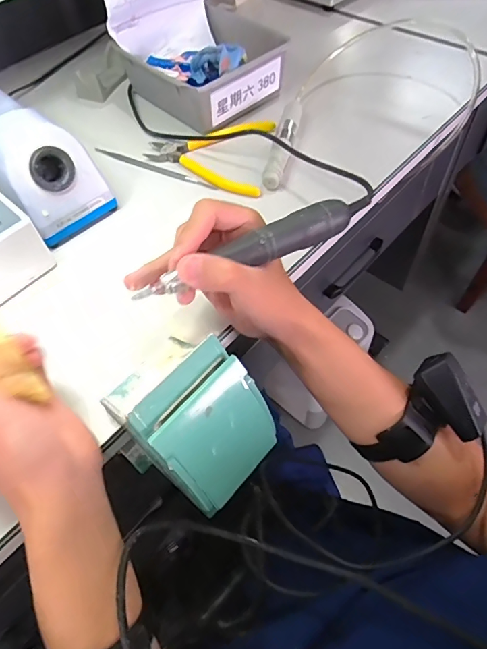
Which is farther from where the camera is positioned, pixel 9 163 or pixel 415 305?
pixel 415 305

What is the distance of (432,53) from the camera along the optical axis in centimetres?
62.8

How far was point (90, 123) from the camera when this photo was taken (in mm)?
559

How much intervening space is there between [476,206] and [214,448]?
1.15 meters

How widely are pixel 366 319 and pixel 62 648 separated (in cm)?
89.9

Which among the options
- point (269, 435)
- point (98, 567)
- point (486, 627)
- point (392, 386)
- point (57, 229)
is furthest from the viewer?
point (57, 229)

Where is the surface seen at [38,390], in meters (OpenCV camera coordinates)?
(-0.142, 0.046, 0.306)

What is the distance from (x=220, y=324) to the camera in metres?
0.37

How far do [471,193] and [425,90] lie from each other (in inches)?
25.24

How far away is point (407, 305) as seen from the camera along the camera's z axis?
4.338ft

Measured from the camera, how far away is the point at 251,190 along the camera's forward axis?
46.2cm

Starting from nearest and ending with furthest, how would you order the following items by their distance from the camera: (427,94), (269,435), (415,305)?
(269,435), (427,94), (415,305)

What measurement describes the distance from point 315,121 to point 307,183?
12.5 cm

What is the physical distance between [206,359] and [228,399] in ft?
0.10

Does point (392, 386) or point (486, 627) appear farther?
point (392, 386)

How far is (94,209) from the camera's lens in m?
0.44

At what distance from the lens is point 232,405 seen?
28.2cm

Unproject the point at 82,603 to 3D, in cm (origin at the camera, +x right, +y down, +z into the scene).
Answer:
(-9.5, 16.5, 26.2)

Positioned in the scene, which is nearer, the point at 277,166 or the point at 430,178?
the point at 277,166

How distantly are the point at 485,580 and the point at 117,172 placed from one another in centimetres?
49.1

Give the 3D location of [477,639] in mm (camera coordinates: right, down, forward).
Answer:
(117, 158, 221)

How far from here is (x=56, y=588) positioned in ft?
0.85

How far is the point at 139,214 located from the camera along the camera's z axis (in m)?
0.46
